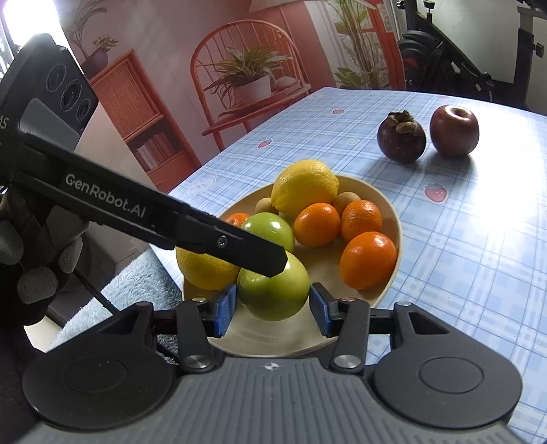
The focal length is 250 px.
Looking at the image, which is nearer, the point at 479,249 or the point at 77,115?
the point at 77,115

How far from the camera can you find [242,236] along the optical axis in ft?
0.375

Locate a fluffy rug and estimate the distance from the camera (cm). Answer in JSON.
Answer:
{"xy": [137, 290], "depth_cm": 28.4}

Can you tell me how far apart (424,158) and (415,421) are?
0.977ft

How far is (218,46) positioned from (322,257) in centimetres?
86.8

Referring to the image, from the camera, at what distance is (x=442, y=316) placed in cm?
13.6

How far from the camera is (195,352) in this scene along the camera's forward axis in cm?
6.0

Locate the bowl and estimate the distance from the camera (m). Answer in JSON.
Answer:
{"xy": [393, 212], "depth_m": 0.184}

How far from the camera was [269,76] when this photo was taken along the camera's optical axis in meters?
0.843

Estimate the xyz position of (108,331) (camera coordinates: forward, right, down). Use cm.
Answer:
(6.6, -5.2, 3.4)

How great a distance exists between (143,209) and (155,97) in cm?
89.8

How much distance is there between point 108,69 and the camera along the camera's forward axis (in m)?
0.640

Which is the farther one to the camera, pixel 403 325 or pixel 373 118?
pixel 373 118

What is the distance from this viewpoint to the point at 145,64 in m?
0.681

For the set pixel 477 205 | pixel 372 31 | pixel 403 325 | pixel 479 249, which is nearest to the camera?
pixel 403 325

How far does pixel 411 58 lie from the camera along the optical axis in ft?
2.920

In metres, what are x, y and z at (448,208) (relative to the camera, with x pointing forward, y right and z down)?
(0.196, 0.166, -0.016)

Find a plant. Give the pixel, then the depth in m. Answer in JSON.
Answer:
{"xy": [246, 85], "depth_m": 0.842}

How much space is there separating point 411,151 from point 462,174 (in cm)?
6.5

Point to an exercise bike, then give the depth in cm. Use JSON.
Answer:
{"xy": [448, 50], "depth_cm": 67.6}

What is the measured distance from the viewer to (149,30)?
0.614 meters
